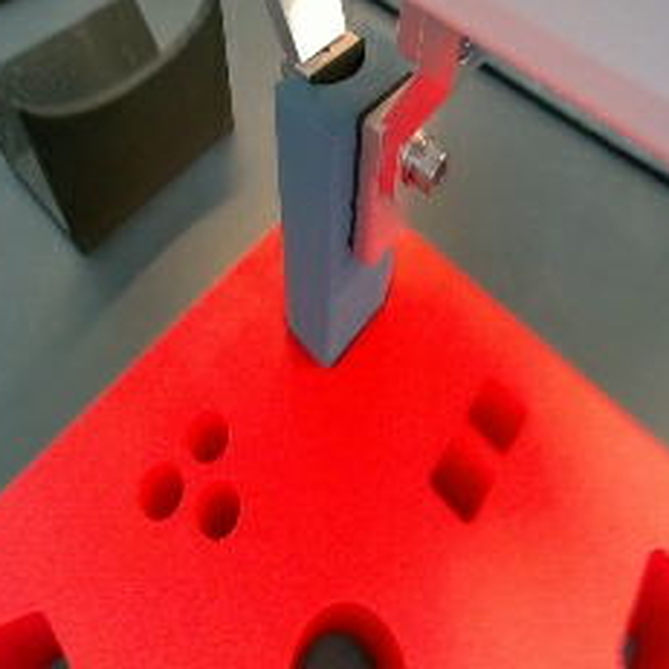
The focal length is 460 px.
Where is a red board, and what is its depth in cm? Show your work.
Pixel: (314, 499)
Opposite edges: (50, 450), (664, 450)
Span in the image = 664 - 50 = 614 px
Physical span ≈ 21.9 cm
Distance = focal length * physical span / span in the image = 460 * 21.9 / 614 = 16.4 cm
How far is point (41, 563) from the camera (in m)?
0.140
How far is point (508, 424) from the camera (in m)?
0.176
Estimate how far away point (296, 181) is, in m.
0.131
